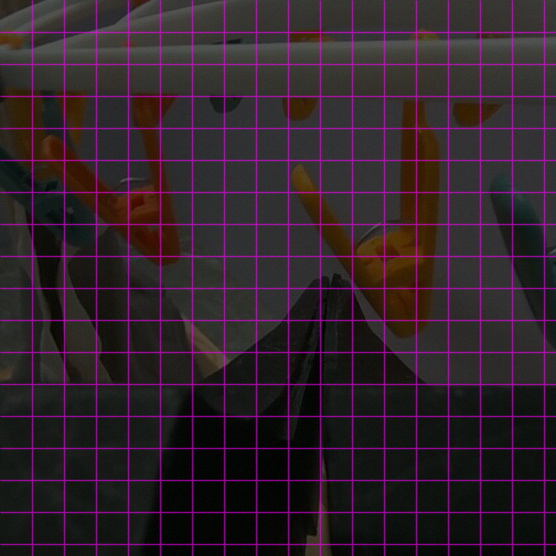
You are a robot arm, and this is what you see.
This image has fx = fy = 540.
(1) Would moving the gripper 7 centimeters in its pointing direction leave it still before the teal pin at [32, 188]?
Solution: no
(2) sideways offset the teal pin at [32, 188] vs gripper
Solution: 10.5 centimeters to the left
